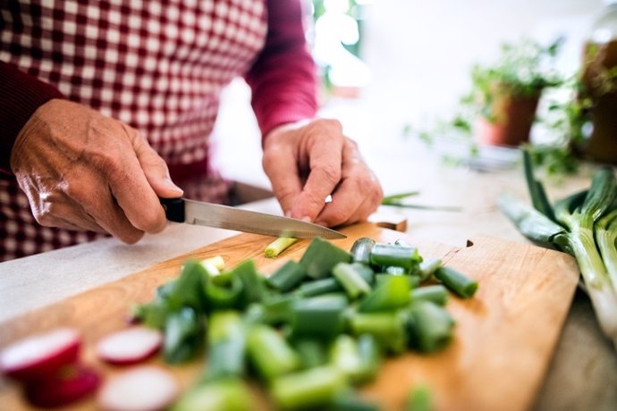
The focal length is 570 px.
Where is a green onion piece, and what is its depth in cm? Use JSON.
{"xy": [225, 346], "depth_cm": 26.9}
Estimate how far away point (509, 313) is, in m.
0.321
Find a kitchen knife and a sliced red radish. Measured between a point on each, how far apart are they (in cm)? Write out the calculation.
Kitchen knife: pixel (242, 220), depth: about 40.1 cm
Sliced red radish: pixel (63, 386), depth: about 26.0 cm
Gap in the image plane: about 9.8 cm
Depth gap = 40.1 - 26.0 = 14.1 cm
Total distance = sqrt(gap in the image plane^2 + depth gap^2) = sqrt(9.8^2 + 14.1^2) = 17.2 cm
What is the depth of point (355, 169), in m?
0.438
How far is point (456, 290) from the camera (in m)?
0.335
